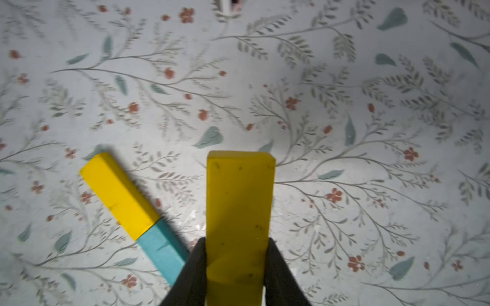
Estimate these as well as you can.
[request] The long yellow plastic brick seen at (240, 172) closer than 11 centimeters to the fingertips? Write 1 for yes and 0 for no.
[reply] 1
